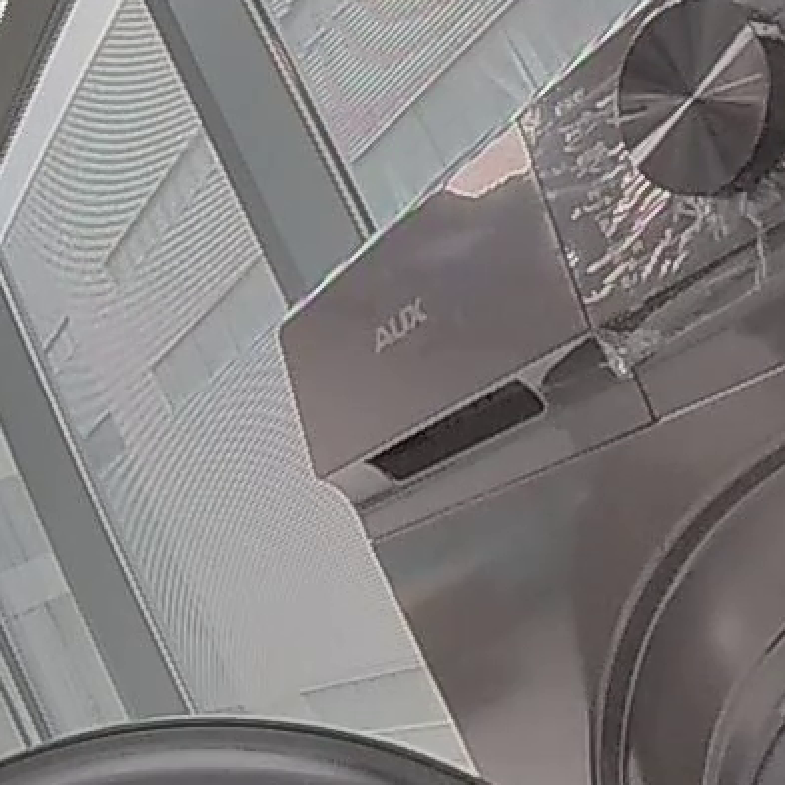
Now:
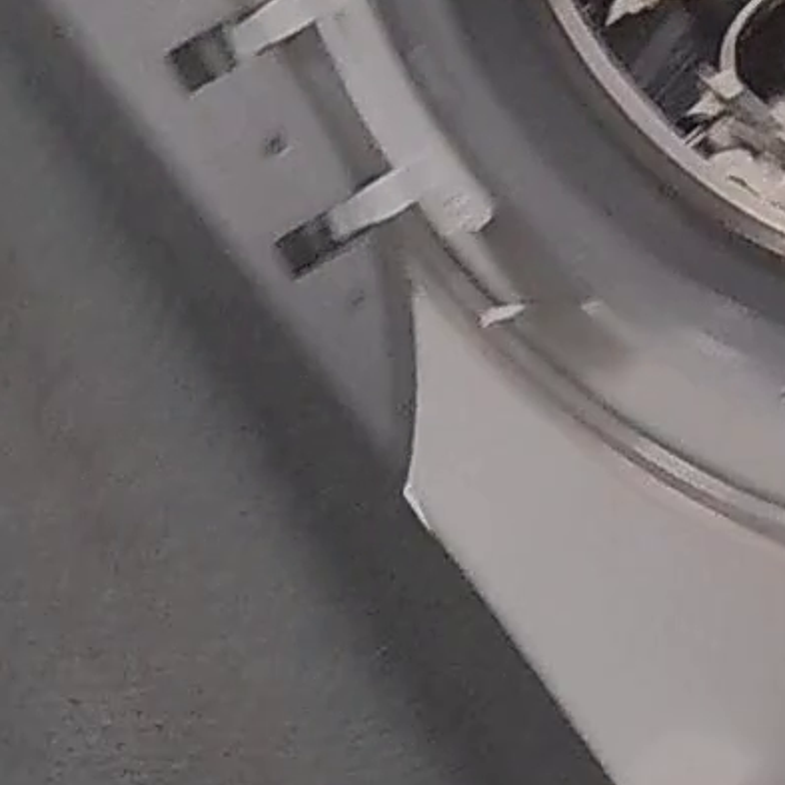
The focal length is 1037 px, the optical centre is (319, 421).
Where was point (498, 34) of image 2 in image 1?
out of view
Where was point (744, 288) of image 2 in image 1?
out of view
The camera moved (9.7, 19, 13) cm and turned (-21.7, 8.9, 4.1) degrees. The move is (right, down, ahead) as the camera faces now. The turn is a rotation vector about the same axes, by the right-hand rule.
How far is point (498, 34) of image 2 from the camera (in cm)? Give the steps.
Same point in image 1: out of view, so can't triangulate
Depth ≈ 35.5 cm
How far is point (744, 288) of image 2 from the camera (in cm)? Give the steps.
Same point in image 1: out of view, so can't triangulate
Depth ≈ 34.7 cm
